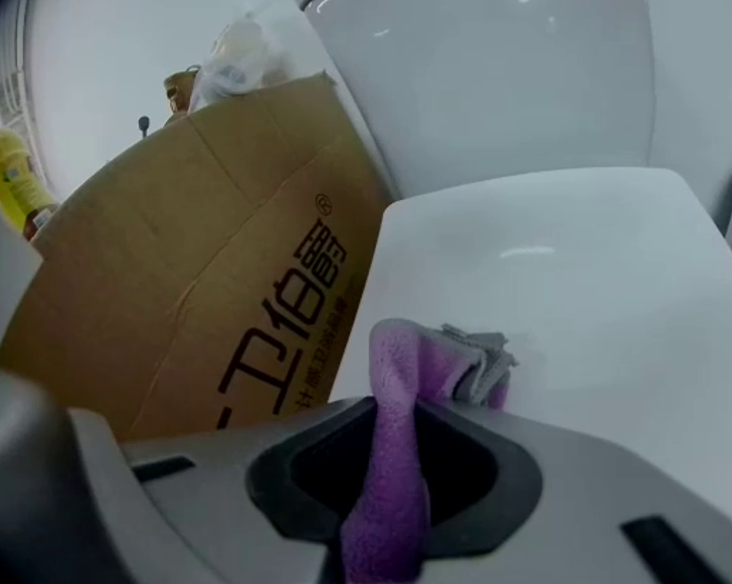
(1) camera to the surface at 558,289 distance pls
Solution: 11.2 cm.
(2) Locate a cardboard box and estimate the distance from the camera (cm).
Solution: 220,259, 19.3 cm
